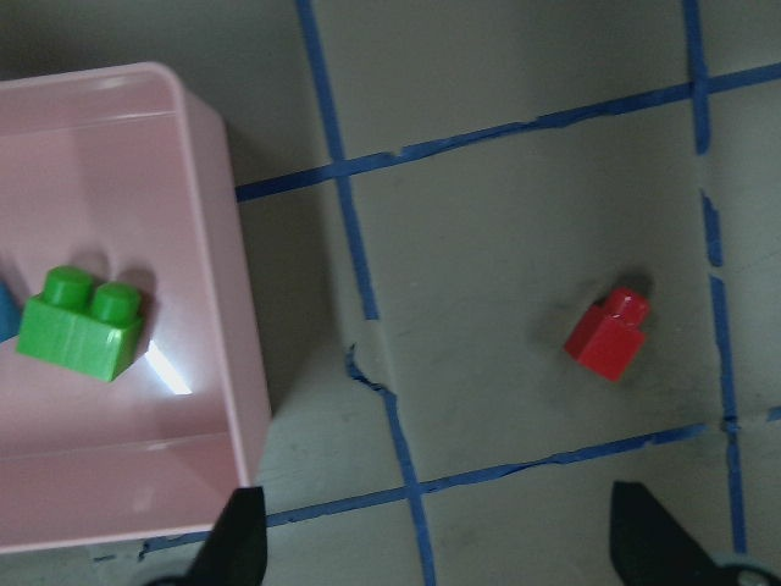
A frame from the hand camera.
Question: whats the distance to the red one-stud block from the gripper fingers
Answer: Roughly 24.5 cm

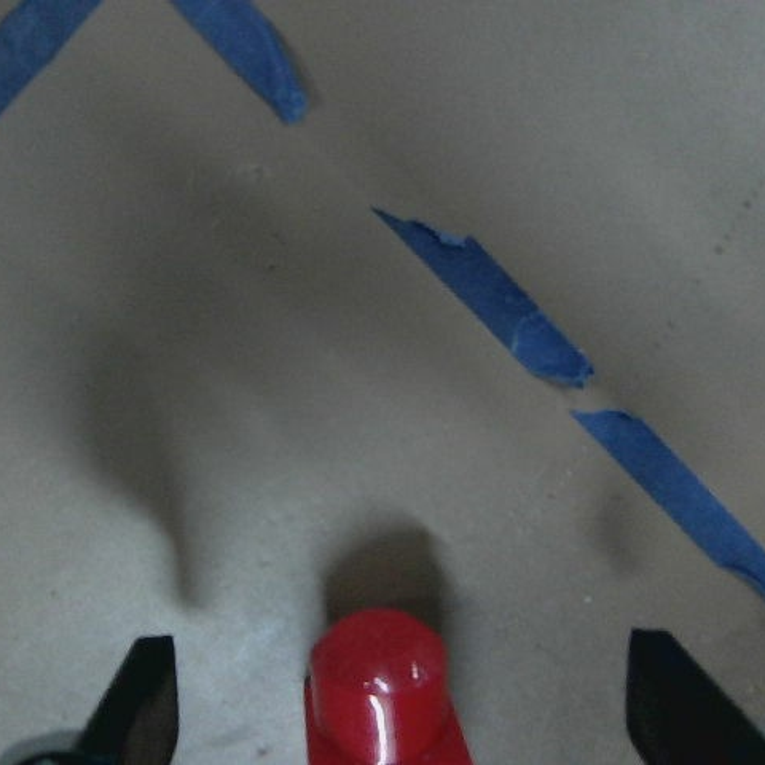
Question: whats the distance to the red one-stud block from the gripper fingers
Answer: Roughly 2.3 cm

